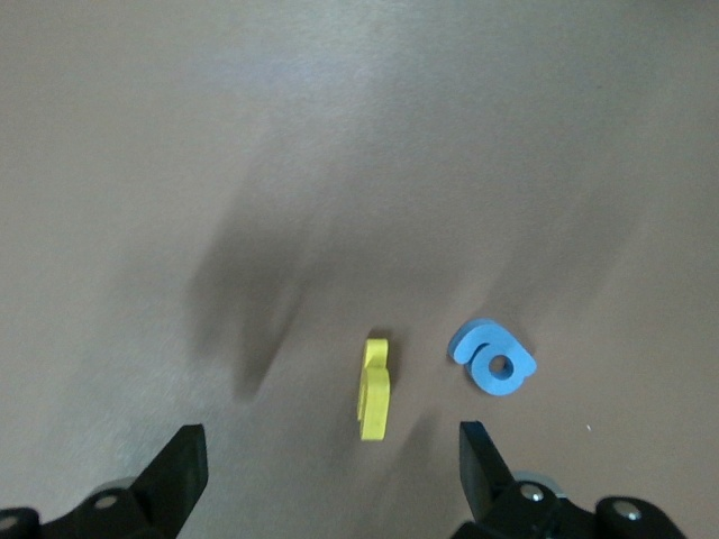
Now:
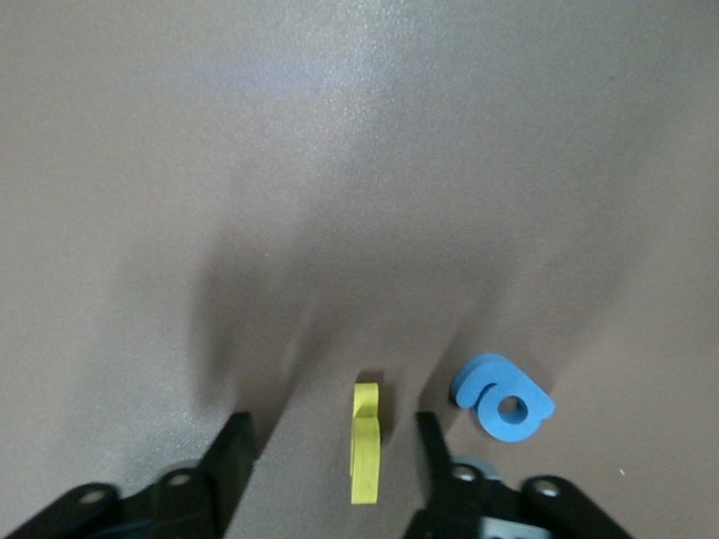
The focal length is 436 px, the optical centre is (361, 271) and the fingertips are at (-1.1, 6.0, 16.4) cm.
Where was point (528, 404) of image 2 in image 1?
[514, 363]
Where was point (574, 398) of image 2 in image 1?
[553, 360]
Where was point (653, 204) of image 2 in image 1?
[627, 197]
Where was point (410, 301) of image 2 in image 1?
[418, 270]
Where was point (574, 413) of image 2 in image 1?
[553, 374]
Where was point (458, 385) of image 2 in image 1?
[456, 344]
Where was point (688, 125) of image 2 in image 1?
[660, 131]
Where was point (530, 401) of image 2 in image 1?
[516, 360]
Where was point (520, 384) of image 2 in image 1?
[509, 345]
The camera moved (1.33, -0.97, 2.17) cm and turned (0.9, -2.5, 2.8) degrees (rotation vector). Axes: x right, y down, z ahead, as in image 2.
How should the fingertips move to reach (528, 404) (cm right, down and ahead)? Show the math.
Match in image 1: (514, 363)
Lens distortion: small
With the camera's turn undone = (514, 363) rotated by (-0.9, 2.5, -2.8) degrees = (541, 364)
Shift in y = 364 - 404 = -40 px
Pixels from centre = 364 - 271 = 93 px
Depth = (focal length * move down - pixels from centre * move ahead) / shift = (436 * (-0.97) - 93 * 2.17) / (-40) = (-422.92 - 201.81) / (-40) = -624.73 / (-40) = 15.6 cm
Right of the camera = (x - centre x) * depth / focal length = (528 - 361) * 15.6 / 436 = 6.0 cm
Down from the camera = (y - centre y) * depth / focal length = (404 - 271) * 15.6 / 436 = 4.8 cm
From the fingertips = (right, down, depth) - fingertips = (6.0, 4.8, 15.6) - (-1.1, 6.0, 16.4) = (7.1, -1.2, -0.8) cm
Between the fingers? no
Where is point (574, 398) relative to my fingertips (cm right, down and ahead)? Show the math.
Match in image 1: (553, 360)
Lens distortion: small
With the camera's turn undone = (553, 360) rotated by (-0.9, 2.5, -2.8) degrees = (581, 359)
Shift in y = 359 - 398 = -39 px
Pixels from centre = 359 - 271 = 88 px
Depth = (focal length * move down - pixels from centre * move ahead) / shift = (436 * (-0.97) - 88 * 2.17) / (-39) = (-422.92 - 190.96) / (-39) = -613.88 / (-39) = 15.7 cm
Right of the camera = (x - centre x) * depth / focal length = (574 - 361) * 15.7 / 436 = 7.7 cm
Down from the camera = (y - centre y) * depth / focal length = (398 - 271) * 15.7 / 436 = 4.6 cm
From the fingertips = (right, down, depth) - fingertips = (7.7, 4.6, 15.7) - (-1.1, 6.0, 16.4) = (8.8, -1.4, -0.7) cm
Between the fingers? no
